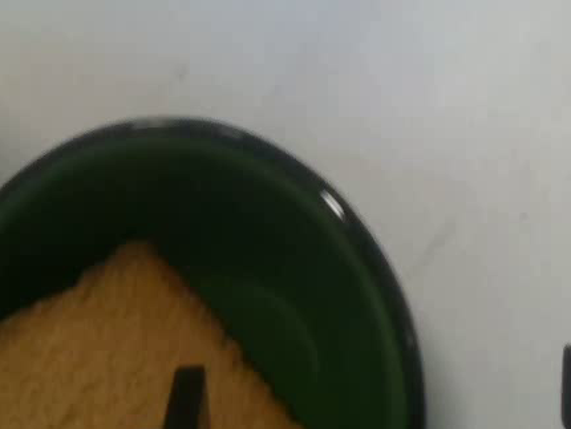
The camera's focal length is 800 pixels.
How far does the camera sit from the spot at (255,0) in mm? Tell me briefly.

Around 286 mm.

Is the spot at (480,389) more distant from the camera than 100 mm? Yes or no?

yes

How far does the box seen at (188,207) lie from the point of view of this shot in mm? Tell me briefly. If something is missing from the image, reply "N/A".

N/A

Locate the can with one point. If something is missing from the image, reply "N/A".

N/A

